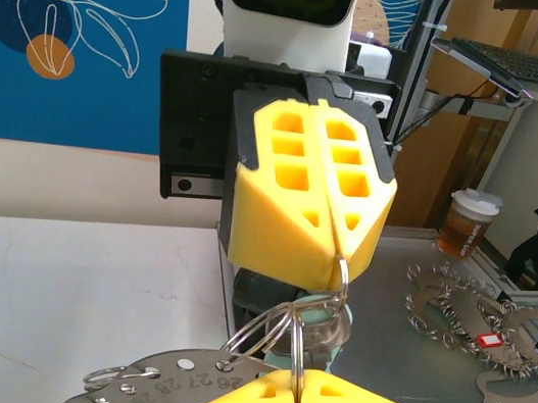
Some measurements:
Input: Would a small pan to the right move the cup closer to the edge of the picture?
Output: no
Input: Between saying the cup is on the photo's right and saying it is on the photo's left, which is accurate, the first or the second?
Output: the first
